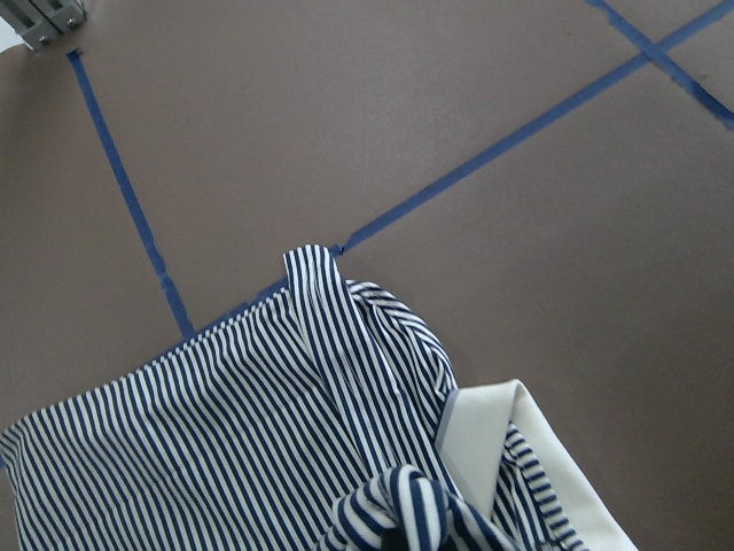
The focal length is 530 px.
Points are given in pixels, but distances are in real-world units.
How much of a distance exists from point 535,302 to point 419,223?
96mm

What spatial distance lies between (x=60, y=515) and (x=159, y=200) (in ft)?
0.784

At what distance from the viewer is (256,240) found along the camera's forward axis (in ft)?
1.316

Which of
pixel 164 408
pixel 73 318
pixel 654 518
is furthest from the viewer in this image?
pixel 73 318

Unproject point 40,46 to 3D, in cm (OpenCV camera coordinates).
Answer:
(-33.1, -23.0, 53.3)

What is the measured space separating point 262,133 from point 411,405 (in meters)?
0.254

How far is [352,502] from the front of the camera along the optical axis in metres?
0.268

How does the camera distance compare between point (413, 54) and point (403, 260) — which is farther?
point (413, 54)

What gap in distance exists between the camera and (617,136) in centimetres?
36.7

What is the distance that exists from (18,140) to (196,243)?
0.241 m

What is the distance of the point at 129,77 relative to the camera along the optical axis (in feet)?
1.636

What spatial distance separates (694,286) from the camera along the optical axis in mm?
321

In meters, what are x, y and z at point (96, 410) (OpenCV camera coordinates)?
(-0.184, 0.092, 0.358)

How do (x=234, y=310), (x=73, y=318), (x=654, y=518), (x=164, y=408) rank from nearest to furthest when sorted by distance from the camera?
(x=654, y=518), (x=164, y=408), (x=234, y=310), (x=73, y=318)

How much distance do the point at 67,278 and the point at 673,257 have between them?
44.5cm

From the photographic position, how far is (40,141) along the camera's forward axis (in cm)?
49.4

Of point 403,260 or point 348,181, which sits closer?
point 403,260

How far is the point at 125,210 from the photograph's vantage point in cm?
44.0

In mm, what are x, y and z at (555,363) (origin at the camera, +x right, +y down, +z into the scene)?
(114, 55, 323)

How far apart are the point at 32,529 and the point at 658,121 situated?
0.499m

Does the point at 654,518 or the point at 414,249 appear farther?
the point at 414,249

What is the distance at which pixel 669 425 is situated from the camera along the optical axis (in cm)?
29.7

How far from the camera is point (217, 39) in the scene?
491 mm
